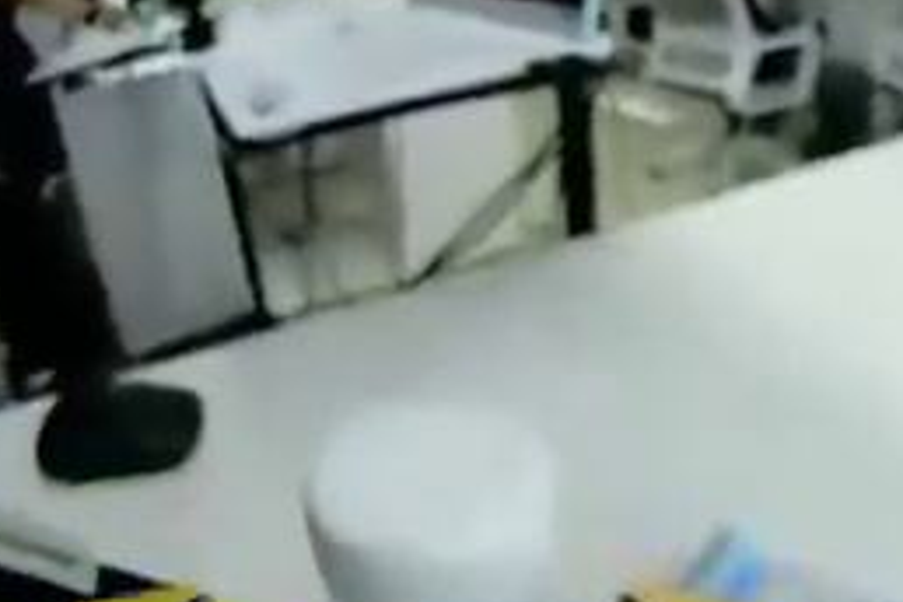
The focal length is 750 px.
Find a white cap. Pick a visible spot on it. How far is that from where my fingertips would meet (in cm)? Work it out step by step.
Where the fingertips would meet: pixel (462, 582), depth ≈ 12.8 cm
White cap: pixel (428, 498), depth ≈ 8.8 cm
Ahead = object depth − fingertip depth = 8.8 − 12.8 = -4.0 cm
Right of the fingertips ≈ -0.8 cm
Down from the fingertips ≈ -2.9 cm
Total distance = √(ahead² + right² + down²) = √((-4.0)² + (-0.8)² + (-2.9)²) = 5.0 cm
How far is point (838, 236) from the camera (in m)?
0.510
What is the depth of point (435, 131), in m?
1.879
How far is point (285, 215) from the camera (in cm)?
240.4
